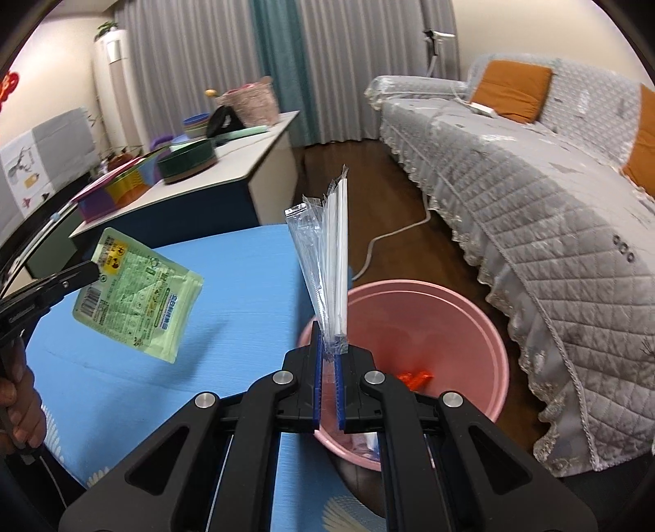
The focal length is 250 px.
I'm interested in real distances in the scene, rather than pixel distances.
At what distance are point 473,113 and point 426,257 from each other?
747 millimetres

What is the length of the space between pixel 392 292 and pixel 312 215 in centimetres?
24.0

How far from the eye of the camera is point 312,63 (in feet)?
5.06

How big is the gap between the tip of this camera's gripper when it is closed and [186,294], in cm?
18.0

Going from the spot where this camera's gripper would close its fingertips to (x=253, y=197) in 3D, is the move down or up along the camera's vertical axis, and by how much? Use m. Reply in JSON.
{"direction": "up", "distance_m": 0.162}

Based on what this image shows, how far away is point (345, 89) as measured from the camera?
171.4 cm

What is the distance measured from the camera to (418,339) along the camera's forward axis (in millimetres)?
380

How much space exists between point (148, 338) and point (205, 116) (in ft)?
3.05

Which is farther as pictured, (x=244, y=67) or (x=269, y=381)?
(x=244, y=67)

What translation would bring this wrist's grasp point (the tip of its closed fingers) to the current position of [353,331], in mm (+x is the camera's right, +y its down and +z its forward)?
(38, 57, 236)

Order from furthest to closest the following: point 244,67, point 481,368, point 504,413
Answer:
point 244,67 → point 504,413 → point 481,368

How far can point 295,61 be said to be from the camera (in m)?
1.50

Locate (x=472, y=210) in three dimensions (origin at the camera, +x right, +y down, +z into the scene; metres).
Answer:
(0.395, -0.157, 0.593)

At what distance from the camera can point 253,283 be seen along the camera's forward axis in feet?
1.08

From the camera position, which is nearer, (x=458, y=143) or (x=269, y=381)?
(x=269, y=381)

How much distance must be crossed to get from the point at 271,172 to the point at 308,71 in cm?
173.7

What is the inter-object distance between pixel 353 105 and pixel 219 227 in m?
1.95

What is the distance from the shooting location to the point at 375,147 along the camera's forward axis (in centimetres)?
182.6

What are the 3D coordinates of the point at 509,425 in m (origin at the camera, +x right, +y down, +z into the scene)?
(0.394, 0.340, 0.356)

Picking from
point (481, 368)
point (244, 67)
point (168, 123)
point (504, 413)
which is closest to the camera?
point (481, 368)

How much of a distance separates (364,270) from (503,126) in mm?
727

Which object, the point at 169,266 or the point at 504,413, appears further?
the point at 504,413

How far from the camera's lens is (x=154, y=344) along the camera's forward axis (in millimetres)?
197

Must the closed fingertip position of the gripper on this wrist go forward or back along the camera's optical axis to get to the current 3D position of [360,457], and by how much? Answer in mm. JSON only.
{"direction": "forward", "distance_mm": 53}

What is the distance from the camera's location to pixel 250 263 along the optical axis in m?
0.36

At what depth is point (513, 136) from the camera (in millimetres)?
488

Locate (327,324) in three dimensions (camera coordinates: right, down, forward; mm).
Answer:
(0, 24, 106)
